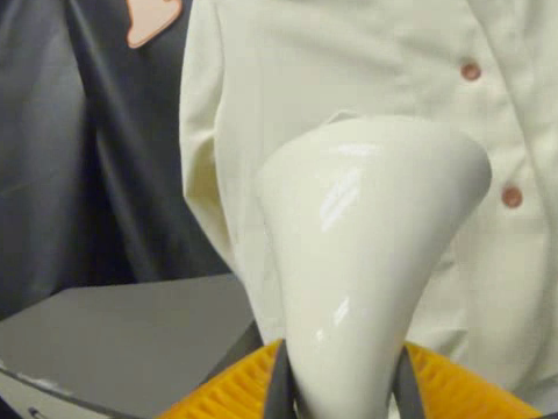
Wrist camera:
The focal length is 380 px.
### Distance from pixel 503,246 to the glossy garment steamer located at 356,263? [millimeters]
about 147 millimeters

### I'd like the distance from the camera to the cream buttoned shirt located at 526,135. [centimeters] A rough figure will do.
about 19 centimeters

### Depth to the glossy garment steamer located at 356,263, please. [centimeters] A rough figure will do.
about 12 centimeters

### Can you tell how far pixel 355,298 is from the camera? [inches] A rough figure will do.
about 5 inches

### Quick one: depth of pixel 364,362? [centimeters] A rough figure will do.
about 11 centimeters

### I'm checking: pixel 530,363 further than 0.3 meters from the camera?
no

